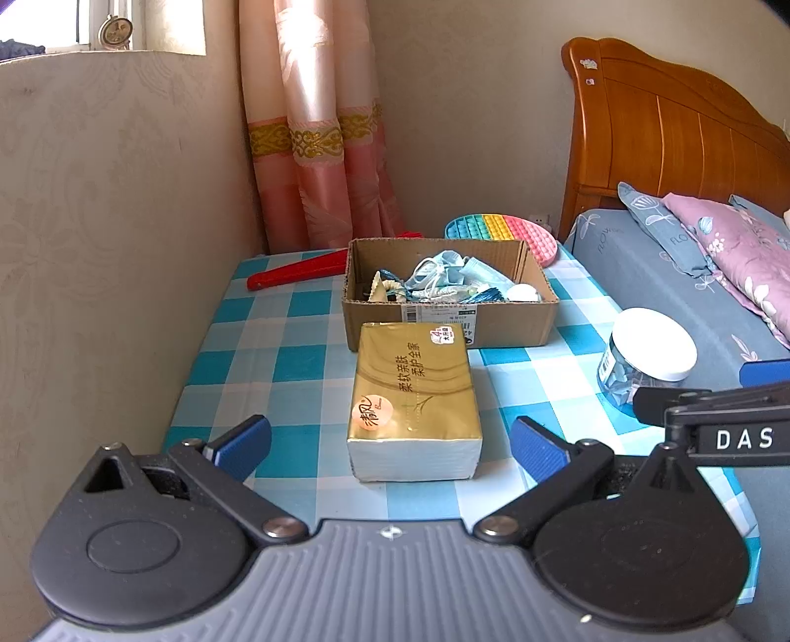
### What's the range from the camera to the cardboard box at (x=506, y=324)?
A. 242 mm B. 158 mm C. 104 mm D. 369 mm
D.

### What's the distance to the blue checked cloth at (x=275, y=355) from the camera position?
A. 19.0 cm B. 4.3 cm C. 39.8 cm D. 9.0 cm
C.

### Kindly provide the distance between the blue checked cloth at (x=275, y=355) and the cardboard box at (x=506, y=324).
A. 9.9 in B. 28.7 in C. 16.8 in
A.

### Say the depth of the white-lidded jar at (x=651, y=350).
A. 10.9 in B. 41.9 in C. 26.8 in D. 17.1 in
A.

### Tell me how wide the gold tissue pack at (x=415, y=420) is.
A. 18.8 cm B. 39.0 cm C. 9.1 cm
C.

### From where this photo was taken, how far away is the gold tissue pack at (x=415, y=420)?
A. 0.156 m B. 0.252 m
B.

